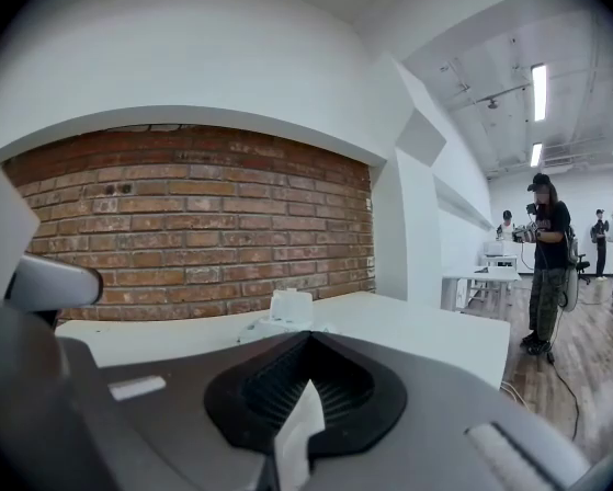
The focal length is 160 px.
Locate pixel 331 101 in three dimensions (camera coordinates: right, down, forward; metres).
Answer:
(0.102, -0.614, 0.574)

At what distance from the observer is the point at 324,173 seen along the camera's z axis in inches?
27.64

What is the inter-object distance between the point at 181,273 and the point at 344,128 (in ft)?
2.639

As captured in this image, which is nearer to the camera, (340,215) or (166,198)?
(166,198)

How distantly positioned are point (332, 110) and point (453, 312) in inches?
33.81

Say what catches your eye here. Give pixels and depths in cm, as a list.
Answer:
- pack (287, 301): 31.5 cm

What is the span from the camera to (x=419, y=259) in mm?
695

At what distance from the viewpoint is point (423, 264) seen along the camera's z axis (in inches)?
28.01

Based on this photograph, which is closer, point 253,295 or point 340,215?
point 253,295

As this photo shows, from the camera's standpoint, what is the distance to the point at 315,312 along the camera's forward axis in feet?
1.674

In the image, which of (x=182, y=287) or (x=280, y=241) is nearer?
(x=182, y=287)

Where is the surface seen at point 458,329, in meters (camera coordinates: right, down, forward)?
(0.369, 0.200, 0.282)

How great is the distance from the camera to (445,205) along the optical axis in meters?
1.398

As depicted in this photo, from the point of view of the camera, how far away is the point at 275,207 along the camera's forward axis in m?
0.601

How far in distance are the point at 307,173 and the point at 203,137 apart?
0.424 m

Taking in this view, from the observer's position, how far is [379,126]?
699 mm

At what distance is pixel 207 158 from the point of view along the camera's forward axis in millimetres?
495

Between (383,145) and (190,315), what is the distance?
3.502ft
